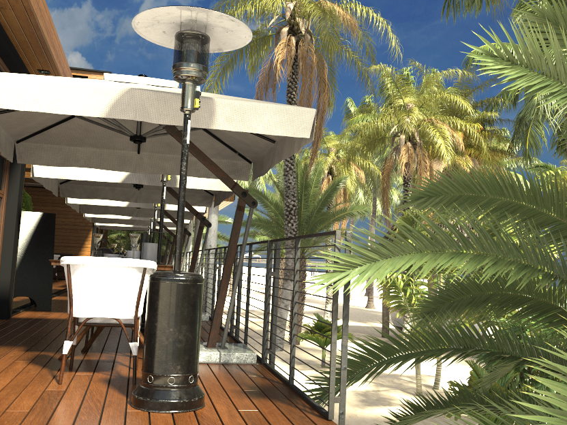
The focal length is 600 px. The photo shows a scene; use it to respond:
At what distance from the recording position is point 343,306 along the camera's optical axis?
322 cm

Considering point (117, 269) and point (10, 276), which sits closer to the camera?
point (117, 269)

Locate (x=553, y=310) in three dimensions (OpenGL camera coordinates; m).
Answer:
(1.88, -0.68, -4.22)

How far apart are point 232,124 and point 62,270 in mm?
16800

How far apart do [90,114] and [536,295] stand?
10.9 feet

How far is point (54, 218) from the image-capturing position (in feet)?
29.2

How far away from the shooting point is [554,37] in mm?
2711

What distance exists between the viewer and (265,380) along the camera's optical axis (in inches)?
164

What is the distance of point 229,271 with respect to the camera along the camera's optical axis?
16.7 feet

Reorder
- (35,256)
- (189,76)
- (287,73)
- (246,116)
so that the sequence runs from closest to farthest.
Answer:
(189,76) → (246,116) → (35,256) → (287,73)

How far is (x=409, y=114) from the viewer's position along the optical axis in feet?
67.2

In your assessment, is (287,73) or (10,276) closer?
(10,276)

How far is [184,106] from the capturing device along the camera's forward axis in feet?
11.3

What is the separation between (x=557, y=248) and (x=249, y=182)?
45888mm

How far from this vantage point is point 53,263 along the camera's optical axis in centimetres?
431

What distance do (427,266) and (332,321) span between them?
1.89ft

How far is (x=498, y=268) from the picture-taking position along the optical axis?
307 cm

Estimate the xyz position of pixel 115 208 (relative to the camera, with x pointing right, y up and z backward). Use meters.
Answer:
(-3.52, 0.09, -12.63)

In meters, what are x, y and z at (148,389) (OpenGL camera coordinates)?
(-0.72, -0.94, -3.21)

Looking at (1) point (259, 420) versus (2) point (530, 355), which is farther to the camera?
(2) point (530, 355)

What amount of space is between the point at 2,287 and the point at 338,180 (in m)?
14.6

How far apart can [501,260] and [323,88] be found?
628 inches

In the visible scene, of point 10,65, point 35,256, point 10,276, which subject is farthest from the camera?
point 35,256
